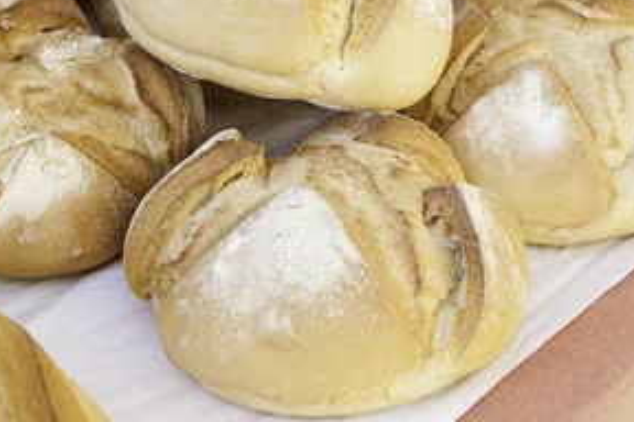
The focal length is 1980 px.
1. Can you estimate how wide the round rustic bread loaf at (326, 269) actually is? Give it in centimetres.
20.5
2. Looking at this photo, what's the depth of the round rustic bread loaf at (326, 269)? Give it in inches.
39.0
